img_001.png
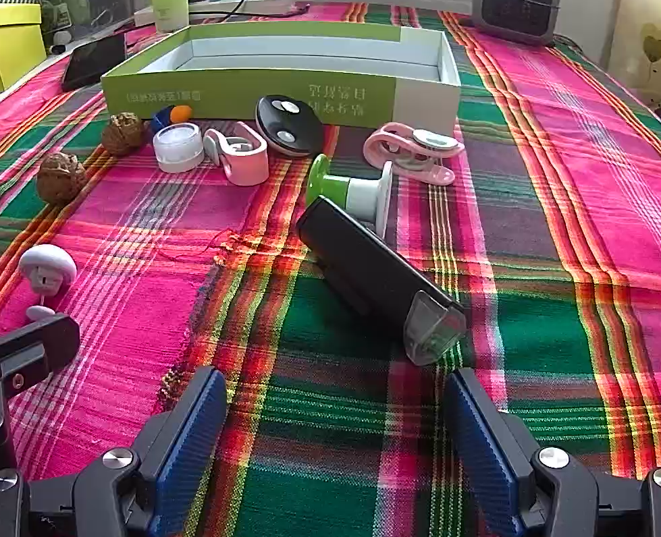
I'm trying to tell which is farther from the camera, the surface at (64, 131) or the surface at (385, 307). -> The surface at (64, 131)
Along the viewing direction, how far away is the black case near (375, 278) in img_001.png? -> 5.0 inches
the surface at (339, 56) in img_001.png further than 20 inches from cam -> Nope
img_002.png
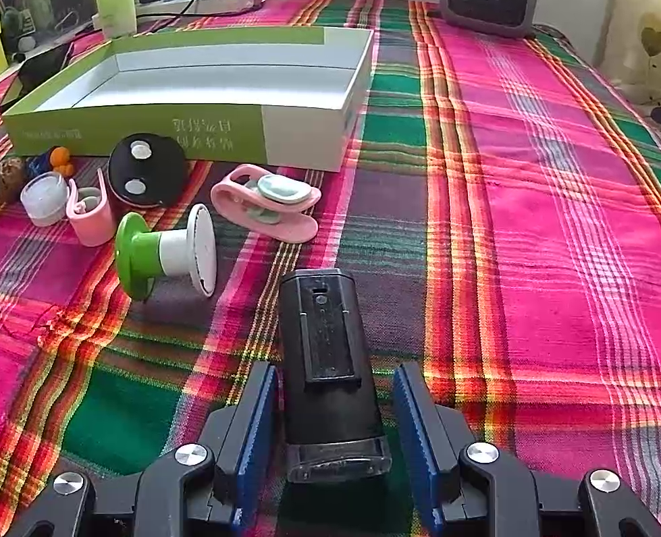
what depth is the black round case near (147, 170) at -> 7.4 inches
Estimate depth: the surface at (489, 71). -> 12.6 inches
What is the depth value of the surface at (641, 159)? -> 9.2 inches
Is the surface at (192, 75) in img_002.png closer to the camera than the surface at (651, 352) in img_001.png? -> Nope
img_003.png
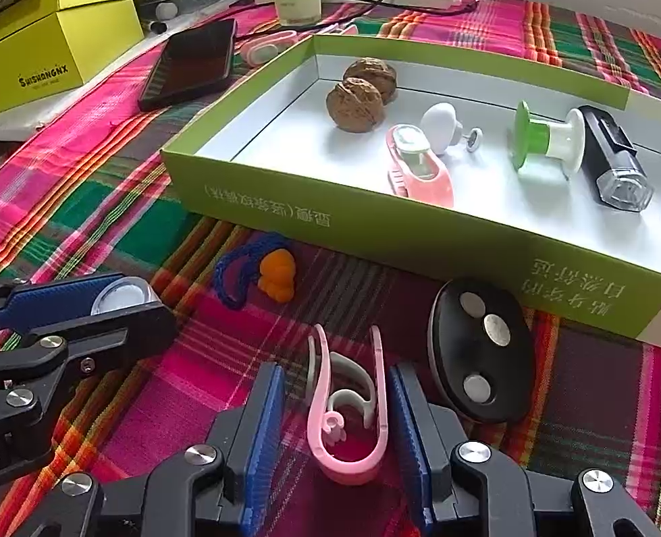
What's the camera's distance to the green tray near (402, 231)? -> 5.4 inches
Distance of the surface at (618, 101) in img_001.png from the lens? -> 13.2 inches
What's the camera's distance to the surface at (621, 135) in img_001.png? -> 10.6 inches
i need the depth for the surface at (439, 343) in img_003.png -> 4.3 inches
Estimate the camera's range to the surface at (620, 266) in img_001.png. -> 6.4 inches
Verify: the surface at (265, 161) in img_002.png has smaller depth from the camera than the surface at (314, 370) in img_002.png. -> Nope
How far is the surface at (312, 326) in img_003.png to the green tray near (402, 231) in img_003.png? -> 1.8 inches
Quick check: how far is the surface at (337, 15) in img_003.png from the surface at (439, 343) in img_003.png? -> 15.7 inches
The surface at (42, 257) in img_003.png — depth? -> 7.5 inches
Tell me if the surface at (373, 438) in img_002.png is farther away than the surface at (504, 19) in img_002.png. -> Nope
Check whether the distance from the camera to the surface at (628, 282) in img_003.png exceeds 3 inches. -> Yep
